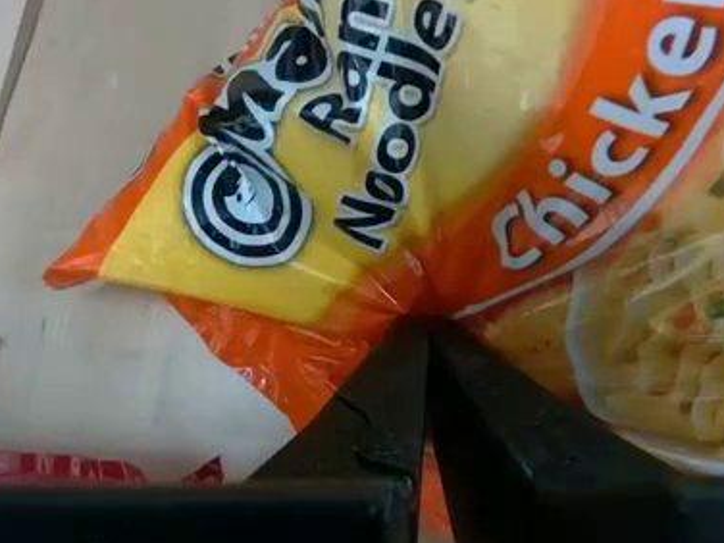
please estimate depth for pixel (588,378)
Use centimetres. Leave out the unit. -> 8.9
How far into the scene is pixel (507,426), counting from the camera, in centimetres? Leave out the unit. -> 6.9
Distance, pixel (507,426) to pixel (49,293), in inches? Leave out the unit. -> 3.5
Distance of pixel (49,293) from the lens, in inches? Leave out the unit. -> 4.6
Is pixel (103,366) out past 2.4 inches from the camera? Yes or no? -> yes
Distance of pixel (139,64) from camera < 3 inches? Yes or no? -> no
